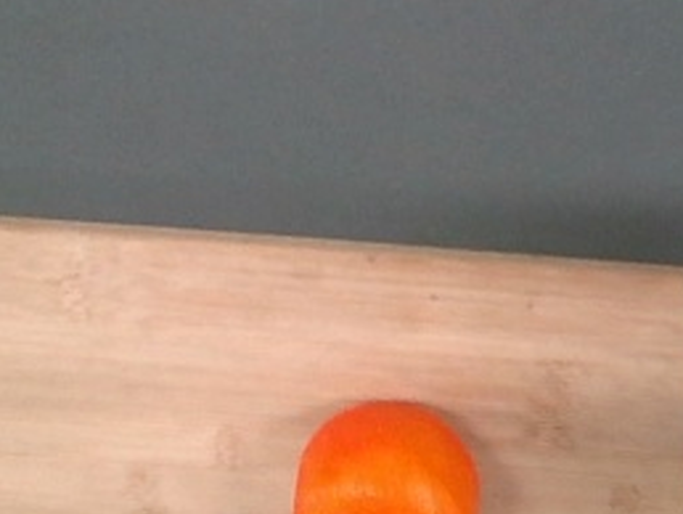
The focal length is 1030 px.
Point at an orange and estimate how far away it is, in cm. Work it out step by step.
Pixel: (385, 483)
Opposite edges: (295, 504), (477, 504)
Span in the image = 477 - 295 = 182 px
True span ≈ 6.3 cm
Distance from the camera = focal length * true span / span in the image = 1030 * 6.3 / 182 = 35.7 cm
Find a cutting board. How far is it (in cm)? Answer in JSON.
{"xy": [91, 404], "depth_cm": 40.0}
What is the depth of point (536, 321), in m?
0.38
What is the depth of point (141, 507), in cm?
41.2
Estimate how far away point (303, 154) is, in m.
0.38
